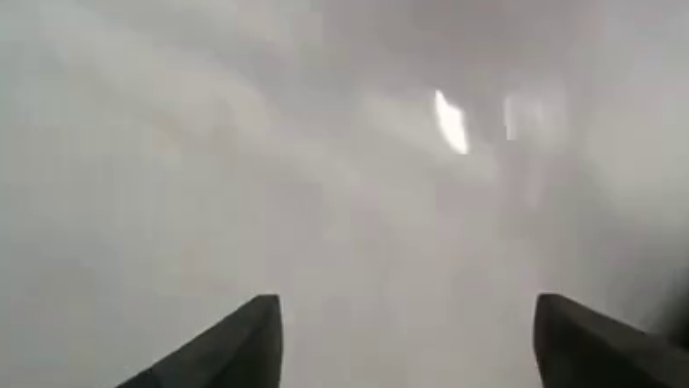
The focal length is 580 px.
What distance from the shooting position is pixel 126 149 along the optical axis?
28.4 centimetres

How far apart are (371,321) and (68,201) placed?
0.17 meters

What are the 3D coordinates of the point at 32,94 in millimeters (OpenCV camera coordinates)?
(-149, -47, 279)

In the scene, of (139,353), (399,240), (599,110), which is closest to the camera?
(599,110)

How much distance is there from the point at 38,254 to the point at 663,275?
1.060ft

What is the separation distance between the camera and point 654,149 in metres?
0.26

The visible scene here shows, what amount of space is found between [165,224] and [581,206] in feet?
0.68

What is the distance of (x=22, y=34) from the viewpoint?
271mm

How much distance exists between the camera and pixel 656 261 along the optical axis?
0.917 ft

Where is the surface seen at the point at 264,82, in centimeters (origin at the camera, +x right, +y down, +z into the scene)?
(-3.7, -5.1, 26.9)

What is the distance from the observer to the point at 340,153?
0.907ft

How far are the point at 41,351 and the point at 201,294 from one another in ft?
0.34

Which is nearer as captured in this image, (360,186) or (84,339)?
(360,186)

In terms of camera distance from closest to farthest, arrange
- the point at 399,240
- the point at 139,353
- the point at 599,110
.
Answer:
the point at 599,110 < the point at 399,240 < the point at 139,353

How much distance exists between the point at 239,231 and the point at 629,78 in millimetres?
197

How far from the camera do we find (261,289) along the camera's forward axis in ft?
0.99

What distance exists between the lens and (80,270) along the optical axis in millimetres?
307

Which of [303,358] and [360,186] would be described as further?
[303,358]

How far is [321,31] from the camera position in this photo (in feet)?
0.85

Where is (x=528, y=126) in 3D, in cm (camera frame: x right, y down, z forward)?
(8.5, -3.1, 26.5)

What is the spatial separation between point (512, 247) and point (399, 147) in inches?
2.99

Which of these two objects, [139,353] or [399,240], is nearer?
[399,240]

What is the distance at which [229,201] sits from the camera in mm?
288
